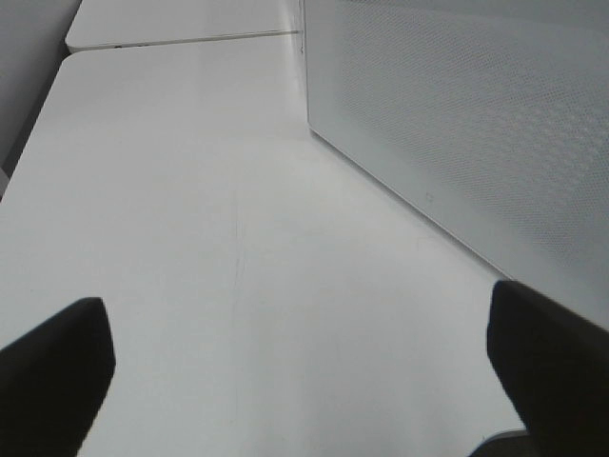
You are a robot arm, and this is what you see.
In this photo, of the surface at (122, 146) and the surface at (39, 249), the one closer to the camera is the surface at (39, 249).
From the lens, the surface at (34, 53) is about 68 centimetres away.
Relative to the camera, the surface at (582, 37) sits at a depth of 25 centimetres.
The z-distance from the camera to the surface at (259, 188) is 50 centimetres.
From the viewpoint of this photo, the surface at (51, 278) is 44 centimetres away.
